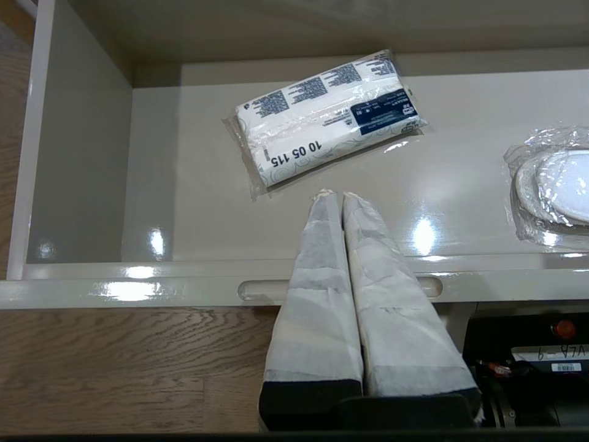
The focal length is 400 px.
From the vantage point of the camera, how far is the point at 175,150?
482mm

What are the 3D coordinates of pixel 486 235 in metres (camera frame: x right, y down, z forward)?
(0.214, 0.016, 0.439)

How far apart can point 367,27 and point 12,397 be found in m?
0.956

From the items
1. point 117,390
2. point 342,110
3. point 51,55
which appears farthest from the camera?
point 117,390

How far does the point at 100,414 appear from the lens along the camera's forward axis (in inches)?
31.73

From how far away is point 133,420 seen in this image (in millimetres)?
800

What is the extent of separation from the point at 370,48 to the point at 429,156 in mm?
148

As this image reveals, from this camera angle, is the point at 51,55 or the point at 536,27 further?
the point at 536,27

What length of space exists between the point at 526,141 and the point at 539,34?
0.124m

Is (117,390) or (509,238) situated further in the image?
(117,390)

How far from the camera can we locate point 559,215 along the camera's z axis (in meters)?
0.414

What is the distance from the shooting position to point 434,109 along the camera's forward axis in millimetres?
474

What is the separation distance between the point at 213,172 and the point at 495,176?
32.6 centimetres

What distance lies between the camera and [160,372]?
32.15 inches

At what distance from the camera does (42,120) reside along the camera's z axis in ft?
1.128

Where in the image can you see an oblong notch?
[253, 290]

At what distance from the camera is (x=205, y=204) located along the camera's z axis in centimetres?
46.6

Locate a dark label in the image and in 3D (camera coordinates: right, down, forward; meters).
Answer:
[385, 112], at (0.100, -0.119, 0.436)

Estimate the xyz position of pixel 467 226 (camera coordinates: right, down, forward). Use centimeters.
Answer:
(19.3, 0.6, 44.3)
